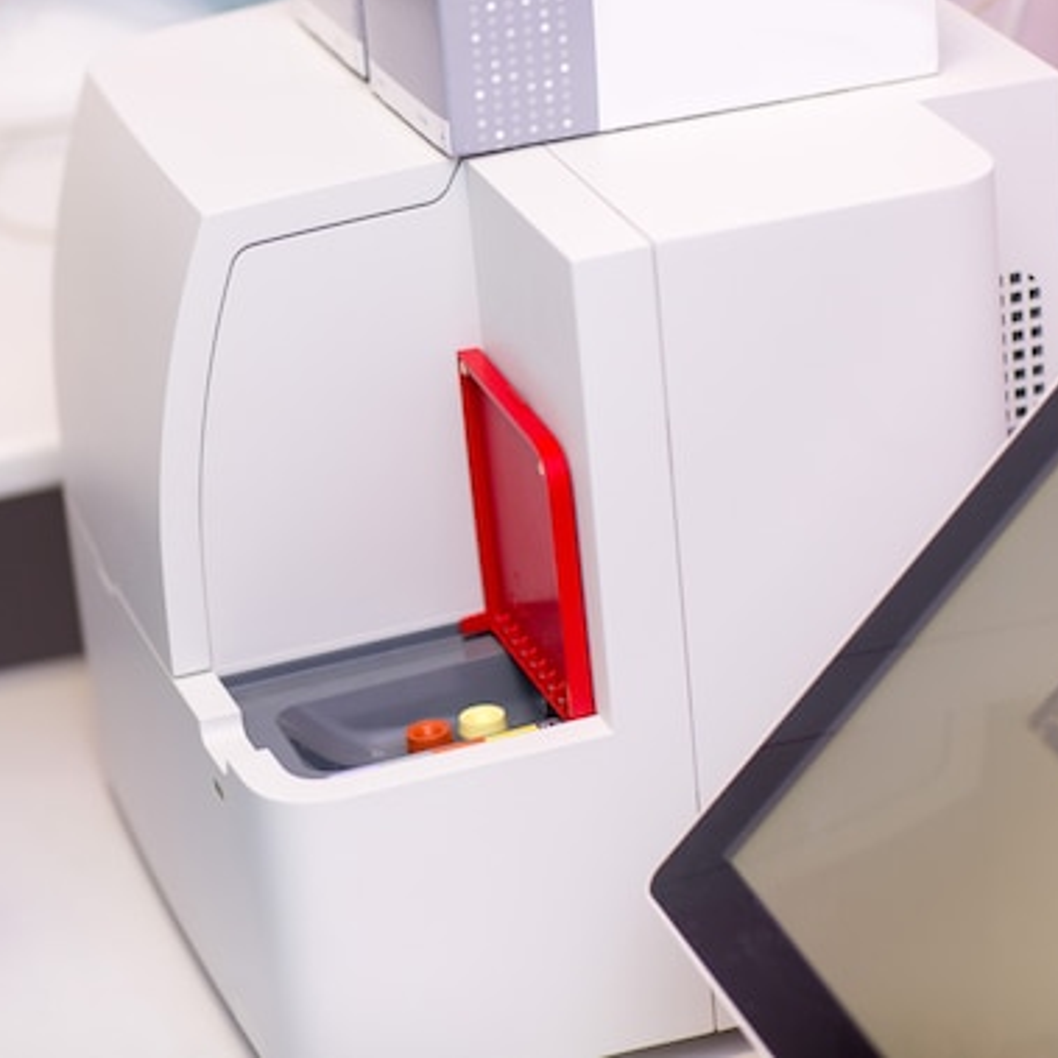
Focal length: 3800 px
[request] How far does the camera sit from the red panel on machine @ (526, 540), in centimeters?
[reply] 133.6 cm or so.
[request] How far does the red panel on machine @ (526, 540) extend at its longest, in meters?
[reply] Around 0.132 m long.
